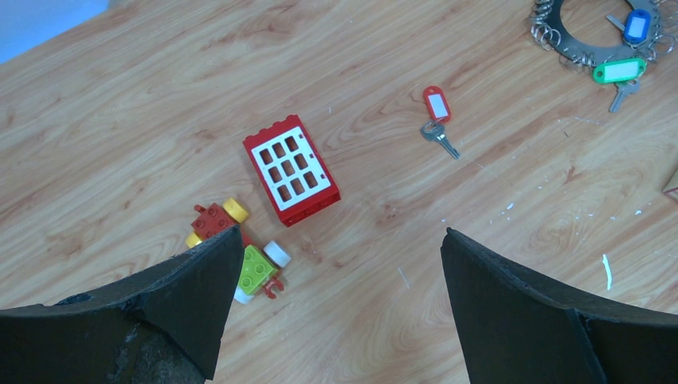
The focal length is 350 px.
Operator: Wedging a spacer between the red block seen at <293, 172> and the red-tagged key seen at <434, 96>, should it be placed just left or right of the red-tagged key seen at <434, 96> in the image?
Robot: left
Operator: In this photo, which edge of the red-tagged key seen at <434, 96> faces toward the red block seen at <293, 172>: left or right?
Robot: left
